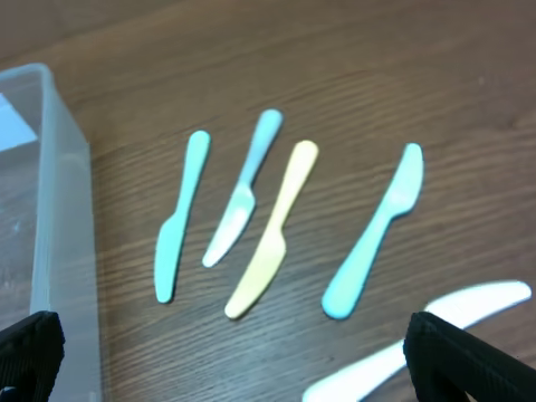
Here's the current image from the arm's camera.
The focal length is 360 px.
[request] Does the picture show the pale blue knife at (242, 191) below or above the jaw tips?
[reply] In the picture, the pale blue knife at (242, 191) is above the jaw tips.
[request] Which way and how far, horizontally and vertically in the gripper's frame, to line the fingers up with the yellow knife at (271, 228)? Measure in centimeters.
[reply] It's 3.6cm right and 7.8cm down in the gripper's frame.
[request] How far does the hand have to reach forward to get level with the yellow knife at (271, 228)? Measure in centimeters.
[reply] 19.7cm from the fingertips.
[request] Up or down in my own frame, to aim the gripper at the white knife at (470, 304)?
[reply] In the gripper's frame, pointing straight at the white knife at (470, 304) requires the gripper to move down.
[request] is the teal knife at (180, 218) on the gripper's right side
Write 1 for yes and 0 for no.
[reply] 0
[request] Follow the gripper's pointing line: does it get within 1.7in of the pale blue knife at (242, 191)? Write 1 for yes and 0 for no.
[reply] 0
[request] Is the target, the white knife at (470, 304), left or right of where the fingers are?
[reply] Going by the photo, right.
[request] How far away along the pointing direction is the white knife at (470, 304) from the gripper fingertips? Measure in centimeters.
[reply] 12.6cm forward.
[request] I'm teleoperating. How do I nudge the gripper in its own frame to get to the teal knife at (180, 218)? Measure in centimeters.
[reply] In the gripper frame, the offset from the fingertips to the teal knife at (180, 218) is 4.4cm left, 8.0cm down and 21.9cm forward.
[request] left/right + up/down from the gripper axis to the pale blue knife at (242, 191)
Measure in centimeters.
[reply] It's 1.2cm right and 5.9cm down.
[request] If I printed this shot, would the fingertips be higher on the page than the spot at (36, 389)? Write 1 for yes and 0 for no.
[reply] 1.
